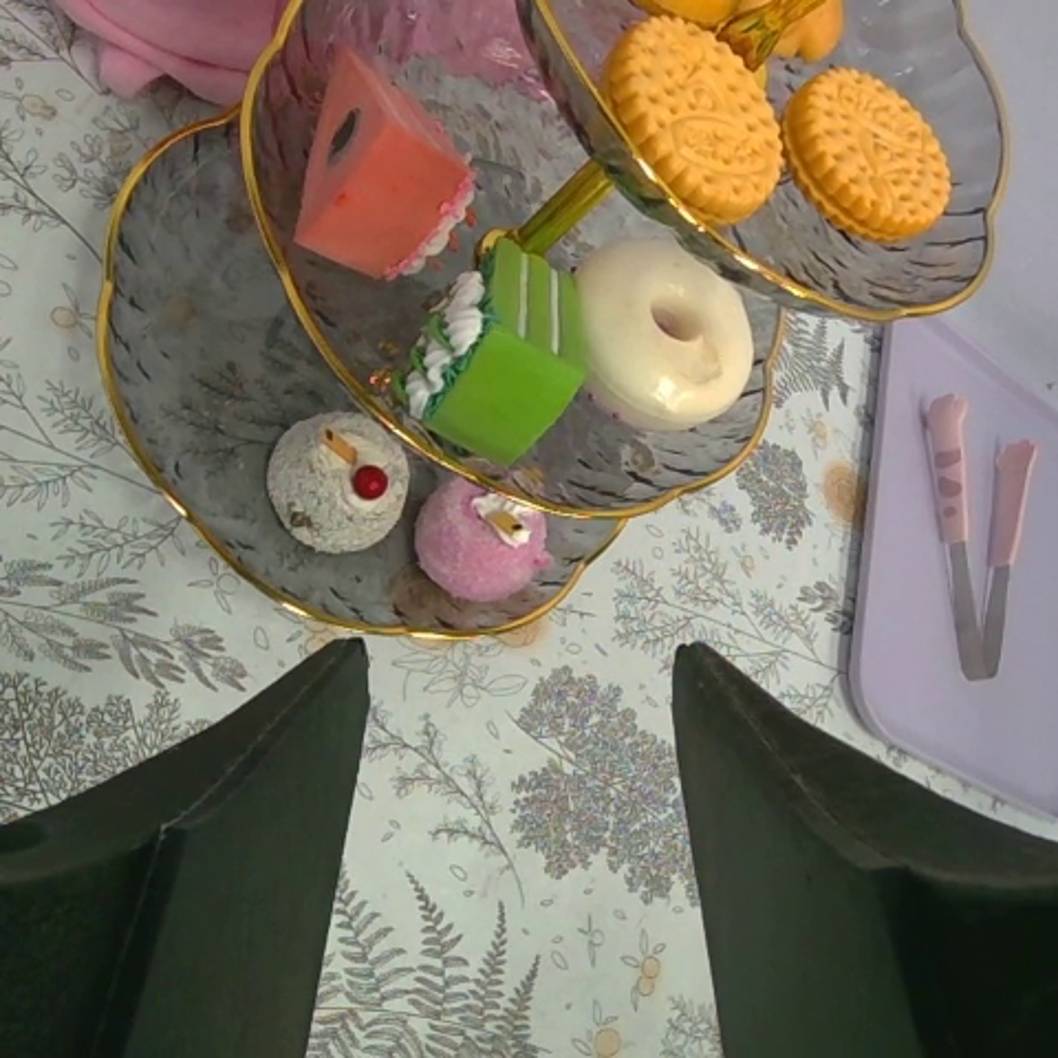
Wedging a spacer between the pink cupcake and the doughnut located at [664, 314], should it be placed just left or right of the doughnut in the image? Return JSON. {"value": "left"}
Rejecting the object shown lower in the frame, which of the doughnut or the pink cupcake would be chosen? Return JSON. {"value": "the doughnut"}
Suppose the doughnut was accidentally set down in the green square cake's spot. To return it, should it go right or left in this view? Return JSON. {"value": "right"}
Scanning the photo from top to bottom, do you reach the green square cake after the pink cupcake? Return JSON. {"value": "no"}
